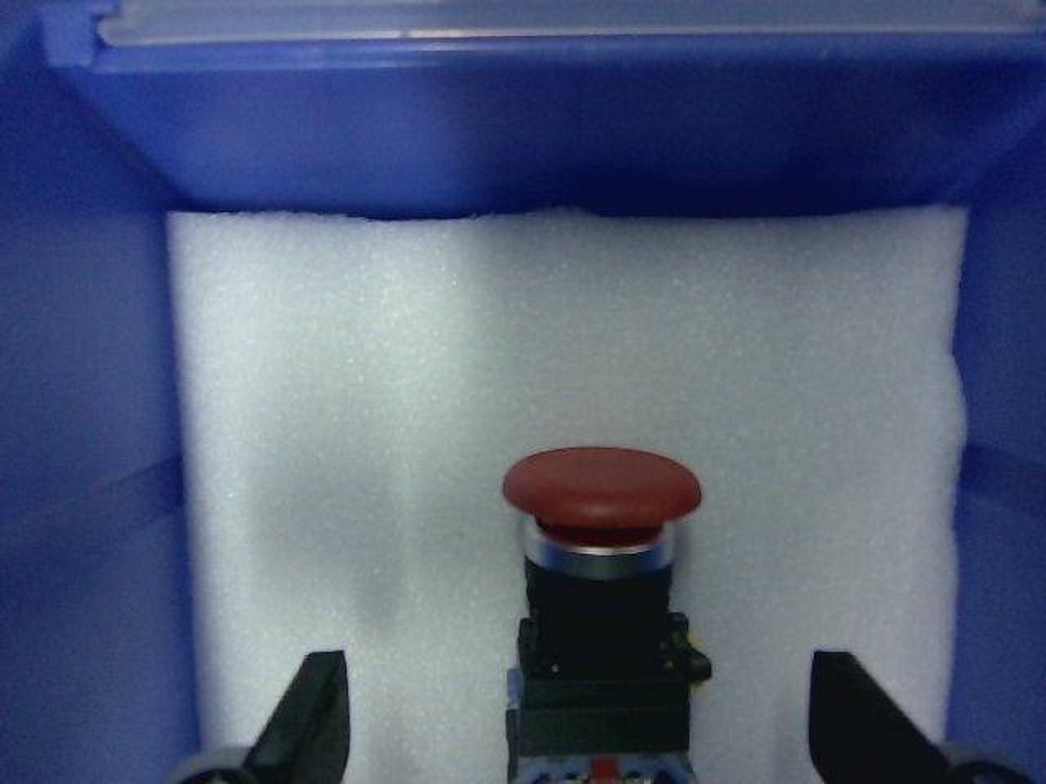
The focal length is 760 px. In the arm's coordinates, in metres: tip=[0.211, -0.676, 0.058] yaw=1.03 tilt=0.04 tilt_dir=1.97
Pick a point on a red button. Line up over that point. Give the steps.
Red button: at (603, 623)
Going straight down, the gripper lands at: (586, 666)
Error right in the picture ~ 0.002 m
Error up in the picture ~ 0.016 m
Picture right, in the arm's axes = (cos(yaw), sin(yaw)) = (cos(1.03), sin(1.03)) = (0.515, 0.857)
Picture up, in the arm's axes = (-sin(yaw), cos(yaw)) = (-0.857, 0.515)
Move = error right * picture right + error up * picture up = 0.002 * (0.515, 0.857) + 0.016 * (-0.857, 0.515) = (-0.013, 0.010) m
New position = tip + move = (0.211, -0.676) + (-0.013, 0.010) = (0.198, -0.666) m
Distance to move = sqrt((-0.013)**2 + 0.010**2) = 0.016 m
Lined up already (within 0.02 m)? 0.016 < 0.02, so yes
